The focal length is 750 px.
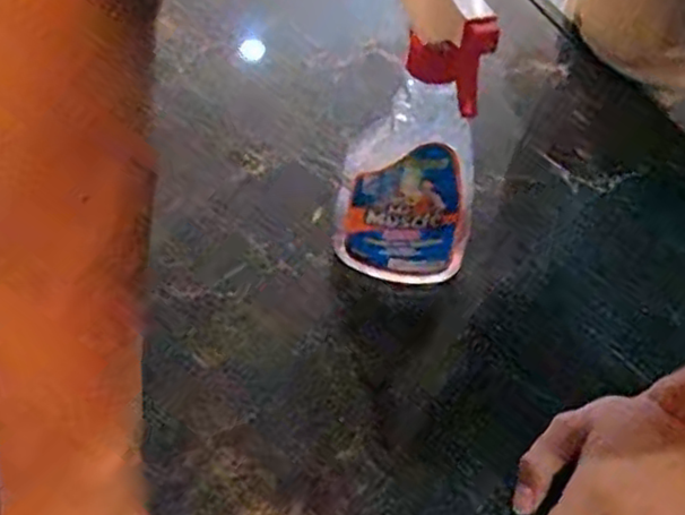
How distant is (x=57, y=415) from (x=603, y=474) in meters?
0.284

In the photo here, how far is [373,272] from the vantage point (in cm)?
52.6

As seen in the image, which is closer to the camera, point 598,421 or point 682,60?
point 598,421

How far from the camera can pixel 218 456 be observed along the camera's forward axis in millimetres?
444

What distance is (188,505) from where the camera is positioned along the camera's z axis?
41.4 cm

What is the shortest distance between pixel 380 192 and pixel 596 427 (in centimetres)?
19.1

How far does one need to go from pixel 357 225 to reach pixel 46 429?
248 mm

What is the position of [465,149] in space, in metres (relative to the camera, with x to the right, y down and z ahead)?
(0.075, -0.065, 0.450)

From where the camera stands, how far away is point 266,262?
526 millimetres

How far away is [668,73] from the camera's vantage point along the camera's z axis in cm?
64.6

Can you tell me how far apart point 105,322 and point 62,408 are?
0.037 meters

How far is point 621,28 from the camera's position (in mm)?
650

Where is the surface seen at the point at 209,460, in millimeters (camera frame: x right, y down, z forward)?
(-76, 117, 439)

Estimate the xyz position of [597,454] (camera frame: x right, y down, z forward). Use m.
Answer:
(0.143, 0.111, 0.418)

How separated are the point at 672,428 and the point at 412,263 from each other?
190mm

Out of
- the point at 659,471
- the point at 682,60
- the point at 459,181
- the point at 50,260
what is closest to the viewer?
the point at 50,260

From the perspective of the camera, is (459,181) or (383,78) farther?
(383,78)

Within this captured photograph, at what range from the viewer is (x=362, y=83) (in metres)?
0.666

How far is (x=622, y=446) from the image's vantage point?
0.418 m

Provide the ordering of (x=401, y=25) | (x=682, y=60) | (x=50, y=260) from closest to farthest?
(x=50, y=260) → (x=682, y=60) → (x=401, y=25)

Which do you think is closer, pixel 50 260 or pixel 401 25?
pixel 50 260

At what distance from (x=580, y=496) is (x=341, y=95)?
0.385 meters

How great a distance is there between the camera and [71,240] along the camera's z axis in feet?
0.995
